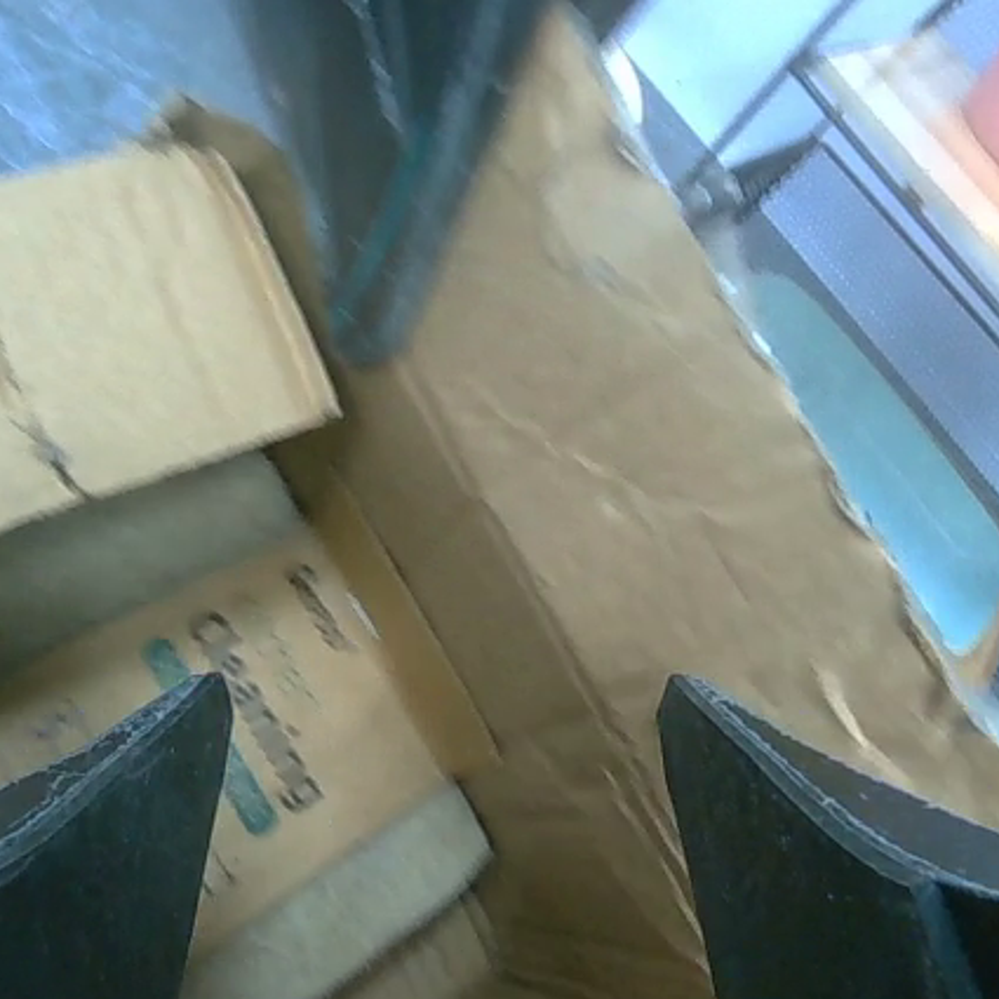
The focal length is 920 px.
Is the box at column 588, row 475 sitting left or right of the fingertips?
Answer:
Right.
Distance the end effector must still advance to come level with the box at column 588, row 475?
Answer:
~0.03 m.
